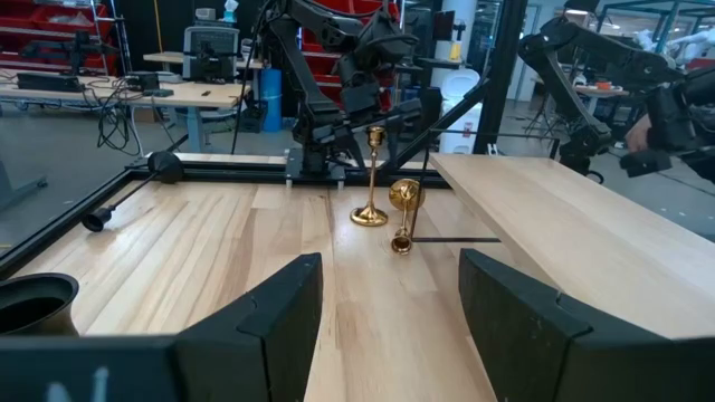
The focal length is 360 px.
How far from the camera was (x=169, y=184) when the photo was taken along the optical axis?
0.71 meters

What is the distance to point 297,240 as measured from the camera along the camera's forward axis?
561mm

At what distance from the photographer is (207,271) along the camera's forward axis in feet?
1.54

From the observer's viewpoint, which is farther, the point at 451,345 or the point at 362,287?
the point at 362,287

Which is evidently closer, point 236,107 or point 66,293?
point 66,293

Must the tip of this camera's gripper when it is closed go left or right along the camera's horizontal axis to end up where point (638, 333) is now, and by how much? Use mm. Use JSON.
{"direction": "right", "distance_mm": 37}

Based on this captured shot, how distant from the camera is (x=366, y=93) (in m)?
0.55

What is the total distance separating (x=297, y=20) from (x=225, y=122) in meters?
3.01

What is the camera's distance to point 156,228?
55.7cm

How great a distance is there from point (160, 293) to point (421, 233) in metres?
0.39

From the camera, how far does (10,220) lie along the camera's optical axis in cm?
218.6

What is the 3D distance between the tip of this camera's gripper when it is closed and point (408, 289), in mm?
377

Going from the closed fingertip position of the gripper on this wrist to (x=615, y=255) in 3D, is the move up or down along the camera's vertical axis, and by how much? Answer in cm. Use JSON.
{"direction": "down", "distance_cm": 2.3}

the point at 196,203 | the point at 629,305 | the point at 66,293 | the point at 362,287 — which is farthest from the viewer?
the point at 196,203

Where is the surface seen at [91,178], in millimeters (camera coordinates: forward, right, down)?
(2823, -2126, -206)

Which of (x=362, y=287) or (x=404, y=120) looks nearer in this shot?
(x=362, y=287)

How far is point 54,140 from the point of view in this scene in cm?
353.3

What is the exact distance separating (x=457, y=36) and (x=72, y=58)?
335.9 cm

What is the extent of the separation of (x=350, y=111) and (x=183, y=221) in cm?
32.1

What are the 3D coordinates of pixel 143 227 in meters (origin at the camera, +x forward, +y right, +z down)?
(0.557, -0.337, 0.036)

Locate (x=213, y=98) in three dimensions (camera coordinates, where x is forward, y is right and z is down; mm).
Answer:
(1981, -807, -581)

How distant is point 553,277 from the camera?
10.12 inches

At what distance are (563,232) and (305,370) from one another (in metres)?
0.31

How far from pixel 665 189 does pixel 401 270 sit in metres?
4.34

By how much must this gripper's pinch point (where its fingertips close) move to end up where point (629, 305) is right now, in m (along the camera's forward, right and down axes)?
(0.124, 0.166, 0.047)

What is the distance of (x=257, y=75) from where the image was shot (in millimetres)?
4036

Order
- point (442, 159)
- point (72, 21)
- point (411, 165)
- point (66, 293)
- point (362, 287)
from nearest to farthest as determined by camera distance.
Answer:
1. point (66, 293)
2. point (362, 287)
3. point (442, 159)
4. point (411, 165)
5. point (72, 21)
